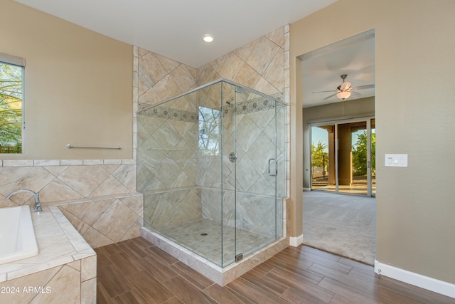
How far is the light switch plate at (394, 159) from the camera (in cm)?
188.7
